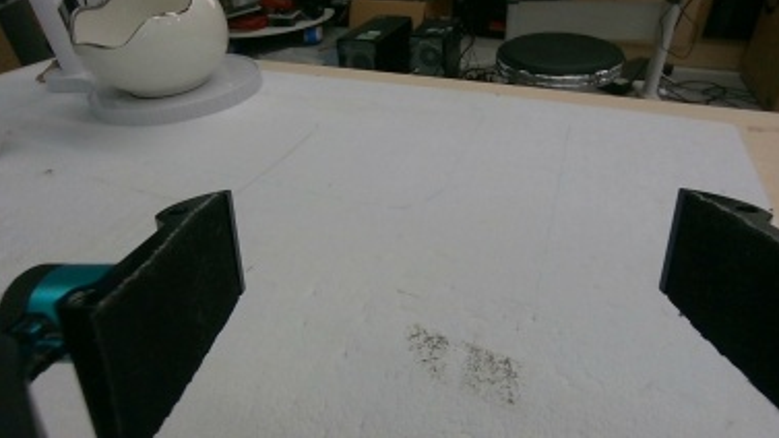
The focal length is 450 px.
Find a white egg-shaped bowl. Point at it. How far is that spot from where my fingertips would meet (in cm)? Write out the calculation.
Where the fingertips would meet: at (437, 215), depth ≈ 11.2 cm
White egg-shaped bowl: at (149, 38), depth ≈ 37.7 cm
Ahead = object depth − fingertip depth = 37.7 − 11.2 = 26.5 cm
Right of the fingertips ≈ -22.2 cm
Down from the fingertips ≈ -13.5 cm
Straight-line distance = √(ahead² + right² + down²) = √(26.5² + (-22.2)² + (-13.5)²) = 37.1 cm
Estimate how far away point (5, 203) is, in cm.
31.0
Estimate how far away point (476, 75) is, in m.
2.247
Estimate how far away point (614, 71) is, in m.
1.066
